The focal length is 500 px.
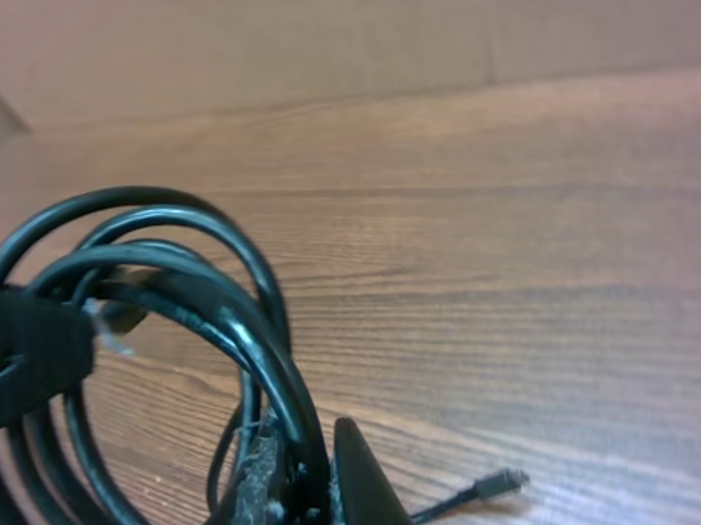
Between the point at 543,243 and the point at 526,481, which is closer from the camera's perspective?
the point at 526,481

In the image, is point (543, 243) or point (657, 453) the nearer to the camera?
point (657, 453)

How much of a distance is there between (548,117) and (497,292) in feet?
0.68

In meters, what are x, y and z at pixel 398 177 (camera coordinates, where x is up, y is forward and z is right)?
(0.082, 0.482, 0.046)

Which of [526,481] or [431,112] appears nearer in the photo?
[526,481]

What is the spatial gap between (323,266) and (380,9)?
0.918 feet

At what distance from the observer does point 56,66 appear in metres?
0.73

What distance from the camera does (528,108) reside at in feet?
1.61

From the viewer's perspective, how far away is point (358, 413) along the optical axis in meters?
0.34

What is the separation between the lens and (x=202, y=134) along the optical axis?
2.163 feet

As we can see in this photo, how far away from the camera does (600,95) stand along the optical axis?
470 mm

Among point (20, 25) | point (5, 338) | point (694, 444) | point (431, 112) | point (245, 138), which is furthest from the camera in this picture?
point (20, 25)

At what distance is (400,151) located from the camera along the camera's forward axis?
19.99 inches

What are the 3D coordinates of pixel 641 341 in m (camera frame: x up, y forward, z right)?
(-0.049, 0.314, 0.179)

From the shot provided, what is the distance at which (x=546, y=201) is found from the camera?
0.41 metres

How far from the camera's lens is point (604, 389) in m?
0.30

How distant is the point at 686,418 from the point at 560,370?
0.07 meters

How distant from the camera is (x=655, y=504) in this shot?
0.26m

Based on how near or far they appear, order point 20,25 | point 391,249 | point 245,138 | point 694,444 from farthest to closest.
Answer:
point 20,25, point 245,138, point 391,249, point 694,444

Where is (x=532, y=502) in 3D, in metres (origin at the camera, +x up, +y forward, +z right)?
(-0.130, 0.275, 0.098)

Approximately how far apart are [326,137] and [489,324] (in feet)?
1.01

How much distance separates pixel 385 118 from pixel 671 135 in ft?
0.88

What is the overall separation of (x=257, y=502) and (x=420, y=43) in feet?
1.77
